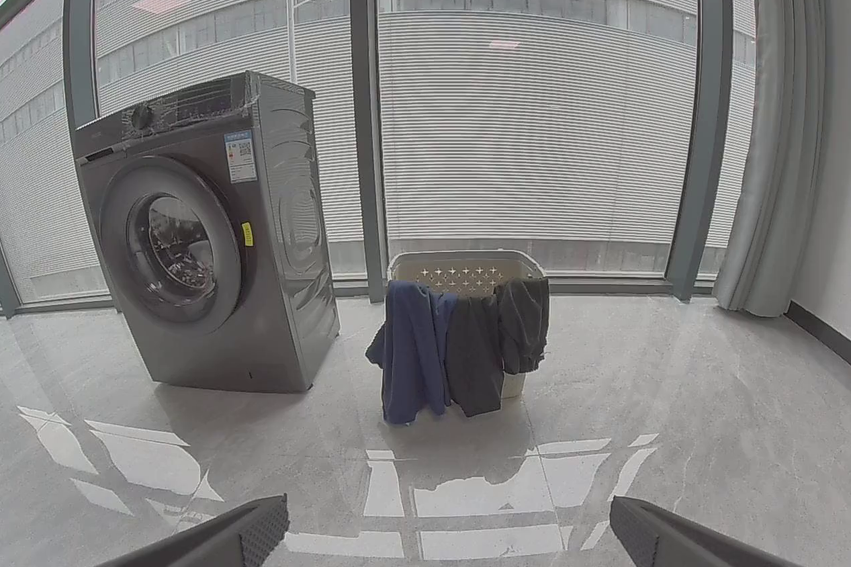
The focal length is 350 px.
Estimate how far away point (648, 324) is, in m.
1.340
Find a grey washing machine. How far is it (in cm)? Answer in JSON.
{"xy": [199, 183], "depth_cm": 63.3}
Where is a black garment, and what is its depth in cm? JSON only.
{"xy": [472, 363], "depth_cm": 80.3}
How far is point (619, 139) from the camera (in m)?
1.348
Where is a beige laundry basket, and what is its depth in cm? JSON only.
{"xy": [468, 273], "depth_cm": 102.3}
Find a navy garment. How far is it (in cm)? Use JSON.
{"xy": [410, 344], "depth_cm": 79.0}
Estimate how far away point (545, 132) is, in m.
1.344
